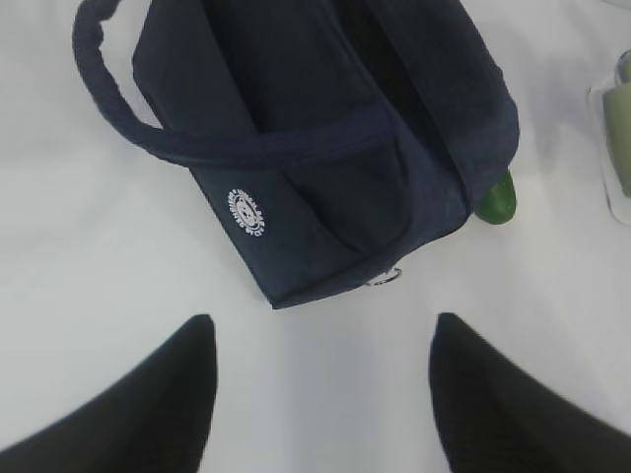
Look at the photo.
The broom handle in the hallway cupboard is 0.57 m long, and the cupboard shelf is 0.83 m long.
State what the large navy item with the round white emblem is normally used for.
It is normally used for carrying things.
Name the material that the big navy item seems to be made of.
Woven fabric
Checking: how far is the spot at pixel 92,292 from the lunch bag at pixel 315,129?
Approximately 8.0 inches.
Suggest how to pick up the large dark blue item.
Grip its strap and lift gently.
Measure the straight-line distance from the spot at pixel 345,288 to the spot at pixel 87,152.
Approximately 7.8 inches.
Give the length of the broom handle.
0.57 m
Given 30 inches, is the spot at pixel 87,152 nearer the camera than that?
Yes.
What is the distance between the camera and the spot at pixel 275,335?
Approximately 13.7 inches.
